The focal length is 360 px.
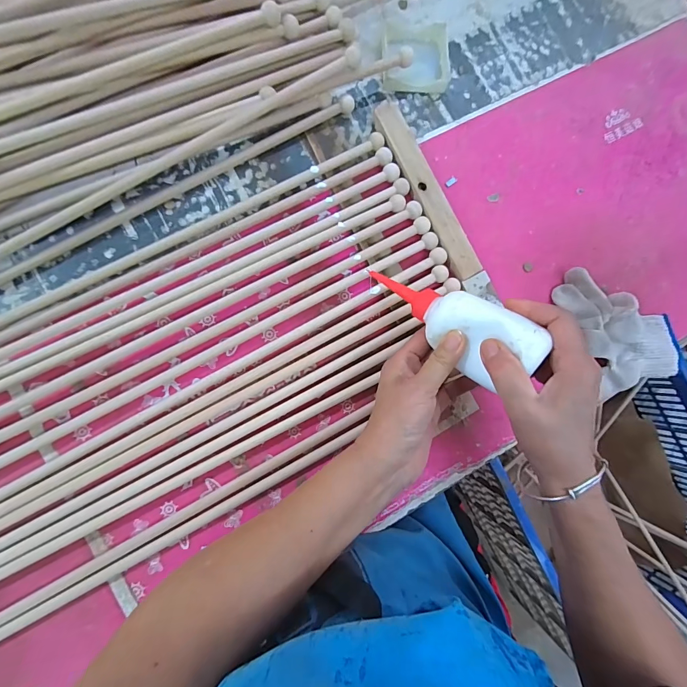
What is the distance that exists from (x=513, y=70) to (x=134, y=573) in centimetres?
69.1

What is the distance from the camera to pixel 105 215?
0.369 meters

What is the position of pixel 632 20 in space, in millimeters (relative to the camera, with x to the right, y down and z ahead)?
(372, -414, 455)

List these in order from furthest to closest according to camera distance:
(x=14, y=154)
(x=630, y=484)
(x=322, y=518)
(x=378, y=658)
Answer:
(x=630, y=484) > (x=14, y=154) > (x=322, y=518) > (x=378, y=658)

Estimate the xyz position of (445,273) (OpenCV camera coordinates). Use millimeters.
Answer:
(113, -77, 392)

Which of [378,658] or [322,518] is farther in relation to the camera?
[322,518]

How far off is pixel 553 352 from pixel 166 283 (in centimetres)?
36.2

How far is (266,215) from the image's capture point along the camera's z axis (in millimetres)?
388

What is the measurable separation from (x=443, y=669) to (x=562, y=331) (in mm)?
231

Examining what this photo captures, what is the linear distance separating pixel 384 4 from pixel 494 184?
24.8 cm

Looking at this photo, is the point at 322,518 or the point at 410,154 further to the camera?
the point at 410,154

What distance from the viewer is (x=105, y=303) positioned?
360 millimetres

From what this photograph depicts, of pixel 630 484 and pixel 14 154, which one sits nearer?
pixel 14 154

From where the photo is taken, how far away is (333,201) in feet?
1.263

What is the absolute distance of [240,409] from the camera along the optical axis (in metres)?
0.368

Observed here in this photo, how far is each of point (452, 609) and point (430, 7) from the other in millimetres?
599

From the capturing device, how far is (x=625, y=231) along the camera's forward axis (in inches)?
17.18

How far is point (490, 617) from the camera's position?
359mm

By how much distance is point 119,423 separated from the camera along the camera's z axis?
13.89 inches

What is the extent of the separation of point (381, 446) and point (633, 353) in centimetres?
33.9

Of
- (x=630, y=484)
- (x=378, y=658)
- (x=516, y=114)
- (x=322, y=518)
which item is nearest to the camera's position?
(x=378, y=658)

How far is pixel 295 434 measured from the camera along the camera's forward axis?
372 mm

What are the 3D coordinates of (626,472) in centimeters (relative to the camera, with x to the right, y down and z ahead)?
(72.7, 33.1, 90.8)
